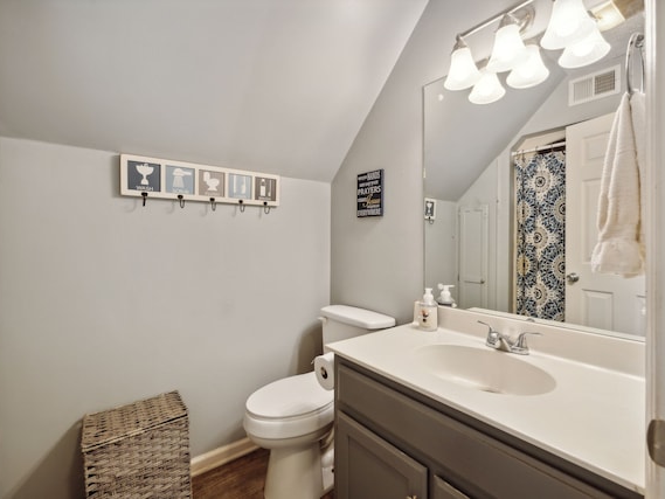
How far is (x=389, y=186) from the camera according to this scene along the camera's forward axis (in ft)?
5.45

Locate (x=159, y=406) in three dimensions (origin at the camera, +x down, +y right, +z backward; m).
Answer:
(0.72, -0.79, -1.44)

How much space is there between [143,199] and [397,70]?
141cm

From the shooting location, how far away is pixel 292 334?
6.48ft

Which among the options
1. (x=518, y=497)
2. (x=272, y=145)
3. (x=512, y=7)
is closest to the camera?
(x=518, y=497)

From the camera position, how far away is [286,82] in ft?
4.83

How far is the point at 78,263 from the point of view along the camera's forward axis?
135 centimetres

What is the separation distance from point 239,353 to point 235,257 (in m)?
0.55

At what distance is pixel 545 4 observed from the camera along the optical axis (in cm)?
108

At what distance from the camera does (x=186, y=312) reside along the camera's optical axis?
5.28ft

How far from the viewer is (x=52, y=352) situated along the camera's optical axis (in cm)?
132

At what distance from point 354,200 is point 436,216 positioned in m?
0.58

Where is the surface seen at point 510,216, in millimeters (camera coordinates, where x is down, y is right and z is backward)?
(-128, 694, -1197)

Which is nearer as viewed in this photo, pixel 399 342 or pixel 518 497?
pixel 518 497

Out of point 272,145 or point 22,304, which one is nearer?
point 22,304

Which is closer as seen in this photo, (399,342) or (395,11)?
(399,342)

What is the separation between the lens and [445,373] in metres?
1.17

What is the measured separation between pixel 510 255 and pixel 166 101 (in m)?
1.55

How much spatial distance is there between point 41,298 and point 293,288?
1158 mm

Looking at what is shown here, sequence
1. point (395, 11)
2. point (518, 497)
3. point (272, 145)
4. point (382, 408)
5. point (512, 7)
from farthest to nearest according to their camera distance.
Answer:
point (272, 145), point (395, 11), point (512, 7), point (382, 408), point (518, 497)

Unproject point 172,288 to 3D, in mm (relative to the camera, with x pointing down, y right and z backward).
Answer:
(191, -793, -1566)

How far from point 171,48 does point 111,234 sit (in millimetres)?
819

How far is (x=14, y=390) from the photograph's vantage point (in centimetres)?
126
